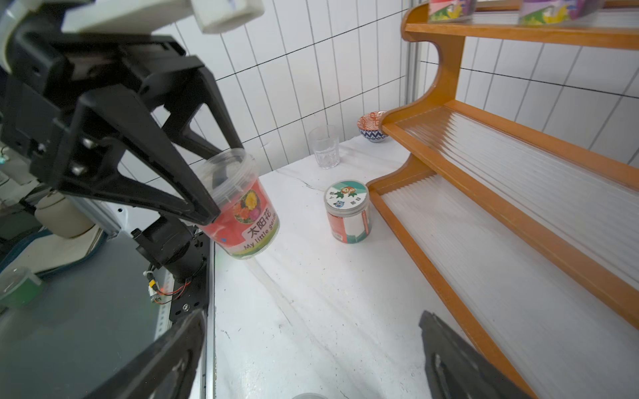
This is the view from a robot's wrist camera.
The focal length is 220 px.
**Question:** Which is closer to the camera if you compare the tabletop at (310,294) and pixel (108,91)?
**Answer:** That would be pixel (108,91).

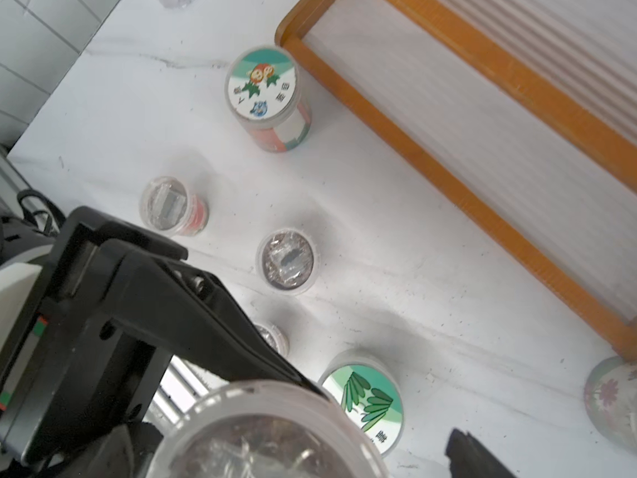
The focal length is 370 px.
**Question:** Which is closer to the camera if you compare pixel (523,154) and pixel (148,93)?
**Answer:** That would be pixel (523,154).

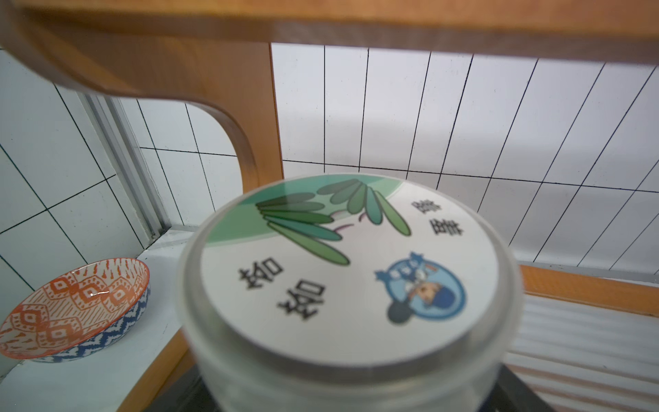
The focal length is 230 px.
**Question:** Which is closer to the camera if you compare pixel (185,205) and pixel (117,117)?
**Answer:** That would be pixel (117,117).

